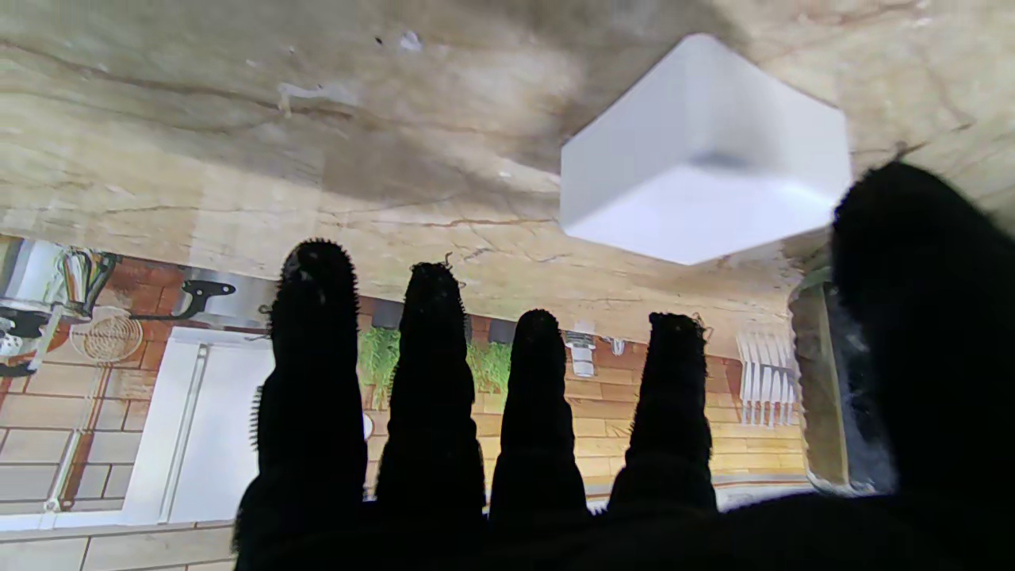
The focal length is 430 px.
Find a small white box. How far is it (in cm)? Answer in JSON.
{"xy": [706, 167], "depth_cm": 9.6}
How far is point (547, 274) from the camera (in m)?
0.29
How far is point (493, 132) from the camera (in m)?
0.14
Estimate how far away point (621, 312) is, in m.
0.40
